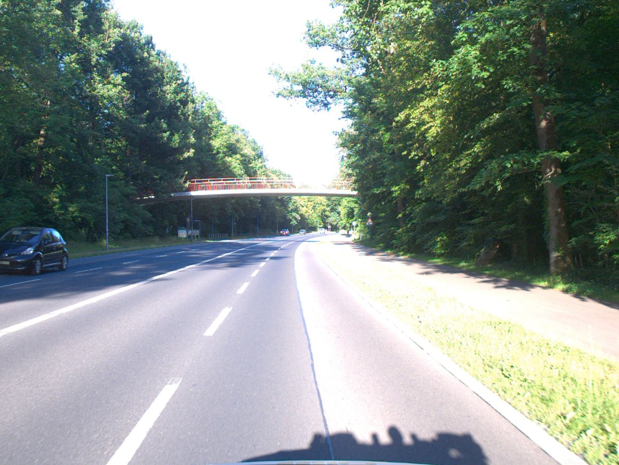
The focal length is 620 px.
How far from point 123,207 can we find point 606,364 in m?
58.3

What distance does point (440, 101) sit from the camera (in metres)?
21.6

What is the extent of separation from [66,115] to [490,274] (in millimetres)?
32798

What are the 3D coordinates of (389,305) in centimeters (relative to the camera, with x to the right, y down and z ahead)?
(164, 143, 1298)

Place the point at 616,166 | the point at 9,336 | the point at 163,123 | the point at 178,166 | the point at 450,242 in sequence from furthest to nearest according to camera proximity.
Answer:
the point at 178,166
the point at 163,123
the point at 450,242
the point at 616,166
the point at 9,336

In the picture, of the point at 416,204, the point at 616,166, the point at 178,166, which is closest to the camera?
the point at 616,166

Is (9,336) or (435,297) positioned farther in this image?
(435,297)

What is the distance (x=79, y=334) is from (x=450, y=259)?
22330mm

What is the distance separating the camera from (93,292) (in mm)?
14210

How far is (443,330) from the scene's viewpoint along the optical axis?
9.62 m

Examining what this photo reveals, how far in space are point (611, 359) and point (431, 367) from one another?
206 centimetres

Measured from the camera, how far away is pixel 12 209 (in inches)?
1528

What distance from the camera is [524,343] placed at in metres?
7.98

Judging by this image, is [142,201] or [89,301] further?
[142,201]

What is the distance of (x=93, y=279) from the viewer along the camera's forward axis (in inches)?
697

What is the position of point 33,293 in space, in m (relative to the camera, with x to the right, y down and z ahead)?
(-6.11, 1.28, 13.71)

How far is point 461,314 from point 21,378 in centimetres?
719

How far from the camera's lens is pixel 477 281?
60.3ft

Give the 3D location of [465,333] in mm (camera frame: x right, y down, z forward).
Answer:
(2220, 1378, 8988)

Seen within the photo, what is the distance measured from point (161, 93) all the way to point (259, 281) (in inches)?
1909

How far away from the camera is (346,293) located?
15306mm

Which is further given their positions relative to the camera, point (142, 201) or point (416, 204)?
point (142, 201)

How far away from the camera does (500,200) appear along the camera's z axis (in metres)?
26.6
